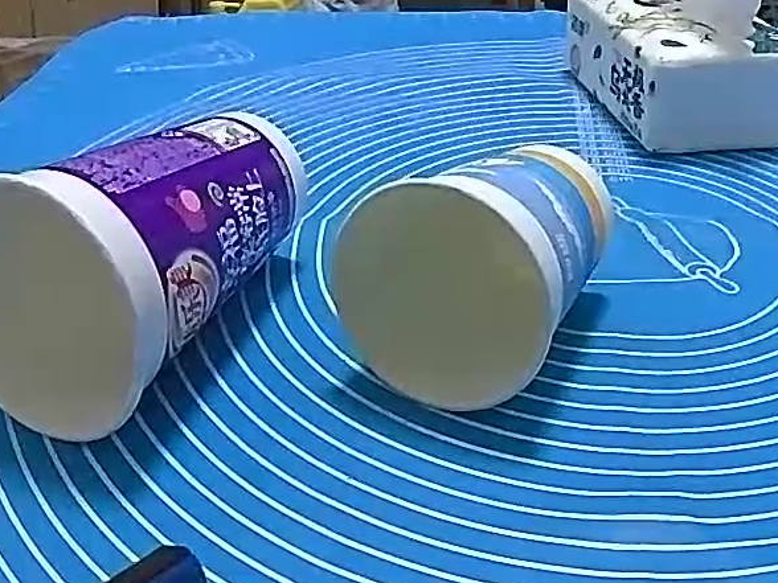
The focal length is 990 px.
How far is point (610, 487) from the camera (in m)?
0.259
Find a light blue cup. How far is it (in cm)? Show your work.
Position in the image: (466, 278)
Edges: (451, 170), (512, 398)
Size in pixels = sqrt((512 - 451)^2 + (398 - 170)^2) = 236 px
Actual size ≈ 6.4 cm
Depth = focal length * actual size / size in pixels = 990 * 6.4 / 236 = 26.8 cm
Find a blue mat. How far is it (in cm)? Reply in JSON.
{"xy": [536, 466], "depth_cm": 26.5}
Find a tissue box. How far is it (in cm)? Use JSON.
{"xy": [688, 76], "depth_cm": 42.9}
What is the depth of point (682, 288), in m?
0.347
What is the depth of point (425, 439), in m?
0.272
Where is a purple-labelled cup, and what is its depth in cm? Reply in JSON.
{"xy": [113, 274], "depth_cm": 23.1}
